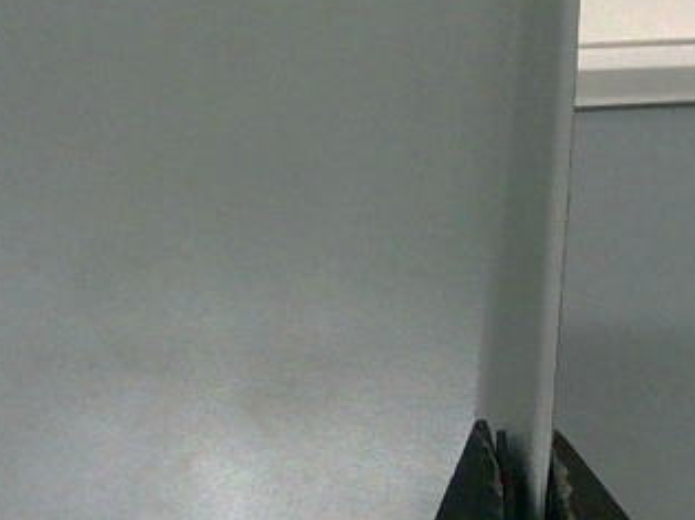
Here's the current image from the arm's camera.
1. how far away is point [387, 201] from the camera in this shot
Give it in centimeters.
12.2
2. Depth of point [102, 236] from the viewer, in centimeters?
13.0
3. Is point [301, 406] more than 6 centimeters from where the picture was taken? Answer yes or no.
yes
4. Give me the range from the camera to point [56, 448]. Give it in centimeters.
12.0
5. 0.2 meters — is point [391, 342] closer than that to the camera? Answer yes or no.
yes
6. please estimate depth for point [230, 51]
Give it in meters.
0.138
